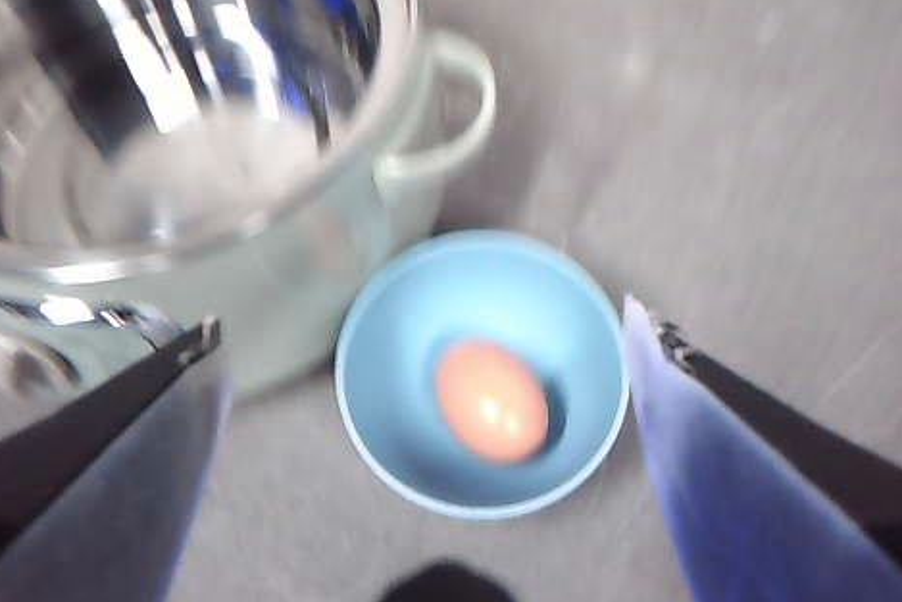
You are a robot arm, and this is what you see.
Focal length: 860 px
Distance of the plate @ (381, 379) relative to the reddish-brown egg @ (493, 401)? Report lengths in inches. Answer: 2.0
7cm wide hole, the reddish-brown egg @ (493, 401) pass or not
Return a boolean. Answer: True
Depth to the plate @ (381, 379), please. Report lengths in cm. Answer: 37.9
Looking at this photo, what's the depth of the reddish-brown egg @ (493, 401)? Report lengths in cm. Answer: 36.3
